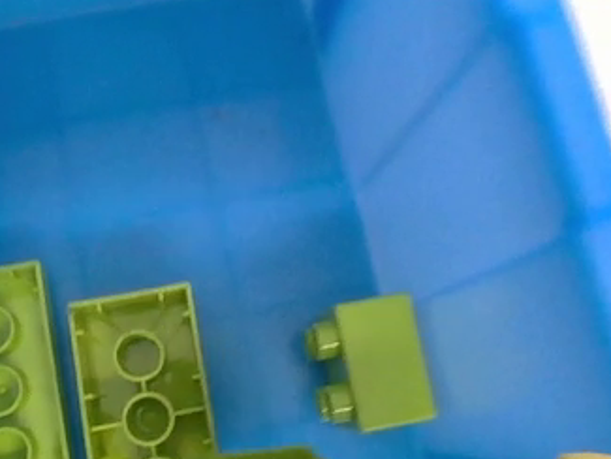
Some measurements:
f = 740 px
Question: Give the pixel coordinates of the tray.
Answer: (478, 138)

